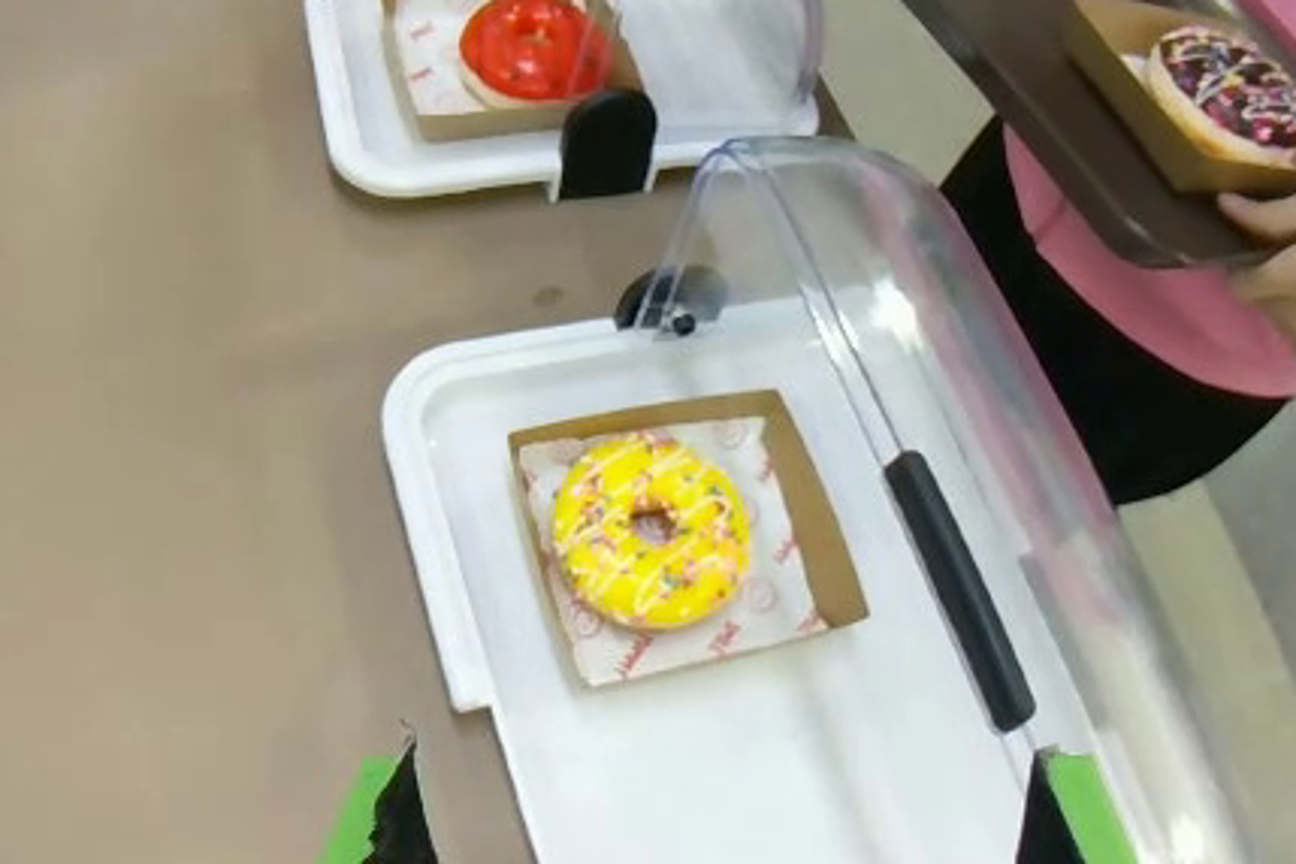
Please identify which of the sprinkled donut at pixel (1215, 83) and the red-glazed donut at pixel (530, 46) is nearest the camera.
the sprinkled donut
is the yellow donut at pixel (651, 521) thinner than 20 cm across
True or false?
true
